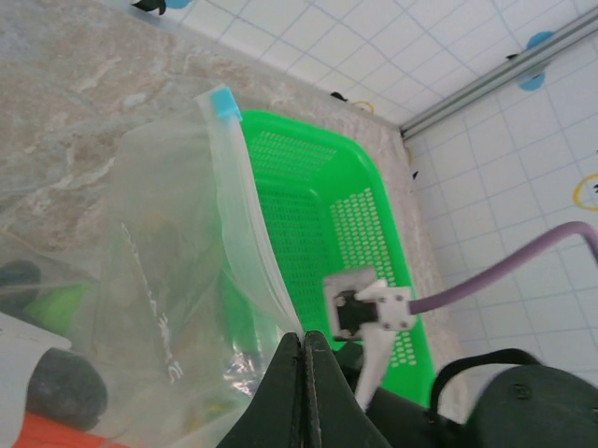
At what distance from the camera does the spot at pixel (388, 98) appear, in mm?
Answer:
Approx. 794 mm.
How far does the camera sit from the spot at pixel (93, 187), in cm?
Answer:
Approx. 36 cm.
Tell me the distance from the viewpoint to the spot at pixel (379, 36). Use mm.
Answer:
Approx. 620 mm.
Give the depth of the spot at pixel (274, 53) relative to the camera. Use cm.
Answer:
Approx. 62 cm.
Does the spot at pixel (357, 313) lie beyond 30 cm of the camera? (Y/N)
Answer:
N.
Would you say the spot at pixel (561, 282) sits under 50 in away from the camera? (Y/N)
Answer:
Y.
